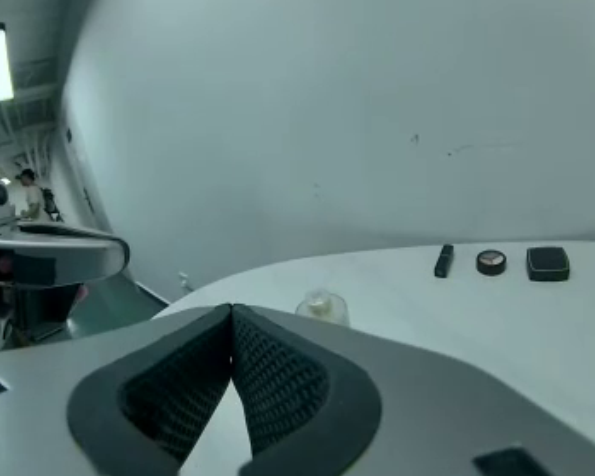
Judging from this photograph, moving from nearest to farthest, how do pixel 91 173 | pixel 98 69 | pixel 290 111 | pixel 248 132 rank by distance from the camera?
pixel 290 111 < pixel 248 132 < pixel 98 69 < pixel 91 173

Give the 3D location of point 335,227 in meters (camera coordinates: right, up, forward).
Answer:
(0.094, 0.024, 0.655)

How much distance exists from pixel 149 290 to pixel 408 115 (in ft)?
7.62

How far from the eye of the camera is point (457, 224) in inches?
19.26

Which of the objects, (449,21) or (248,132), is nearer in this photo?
(449,21)

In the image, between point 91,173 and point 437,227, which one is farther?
point 91,173

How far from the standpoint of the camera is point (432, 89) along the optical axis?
0.40 metres

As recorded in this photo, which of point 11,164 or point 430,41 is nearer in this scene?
point 430,41

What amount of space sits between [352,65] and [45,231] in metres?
0.55

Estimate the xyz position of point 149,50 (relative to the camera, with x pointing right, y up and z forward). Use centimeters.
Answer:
(-54.8, 71.5, 70.6)

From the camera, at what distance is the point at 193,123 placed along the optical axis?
30.07 inches

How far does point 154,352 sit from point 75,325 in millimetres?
2721

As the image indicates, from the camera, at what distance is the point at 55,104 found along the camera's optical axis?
6.284 ft

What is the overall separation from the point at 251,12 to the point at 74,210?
13.473 ft

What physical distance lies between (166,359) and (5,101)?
134.45 inches

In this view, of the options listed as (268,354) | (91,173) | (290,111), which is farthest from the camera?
(91,173)

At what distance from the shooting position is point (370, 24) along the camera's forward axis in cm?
38.0

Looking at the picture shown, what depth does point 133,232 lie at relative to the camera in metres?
1.67

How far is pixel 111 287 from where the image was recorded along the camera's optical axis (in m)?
2.43

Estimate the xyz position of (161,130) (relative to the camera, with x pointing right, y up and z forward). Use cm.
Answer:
(-55.5, 43.6, 89.3)

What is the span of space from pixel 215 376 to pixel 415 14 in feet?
1.79

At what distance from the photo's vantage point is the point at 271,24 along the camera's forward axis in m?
0.46

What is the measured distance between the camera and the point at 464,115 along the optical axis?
391 mm
